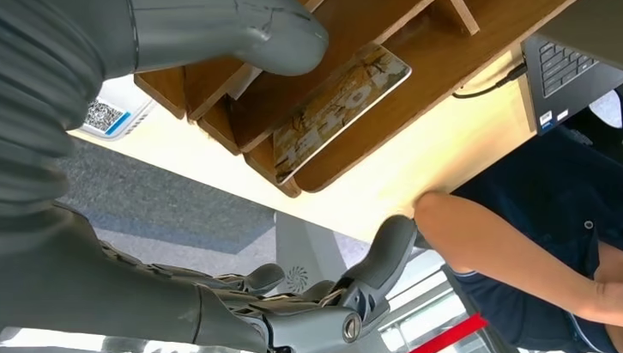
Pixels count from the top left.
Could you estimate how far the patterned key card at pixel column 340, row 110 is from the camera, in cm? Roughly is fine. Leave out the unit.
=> 12
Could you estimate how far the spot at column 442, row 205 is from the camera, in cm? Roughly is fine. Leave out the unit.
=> 52
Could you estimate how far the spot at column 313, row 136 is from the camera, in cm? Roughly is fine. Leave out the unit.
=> 12
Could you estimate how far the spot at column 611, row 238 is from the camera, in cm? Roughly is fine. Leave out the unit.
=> 55
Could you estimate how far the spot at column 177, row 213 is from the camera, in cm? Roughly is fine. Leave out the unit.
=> 161
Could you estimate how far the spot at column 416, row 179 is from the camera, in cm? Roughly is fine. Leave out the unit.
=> 49
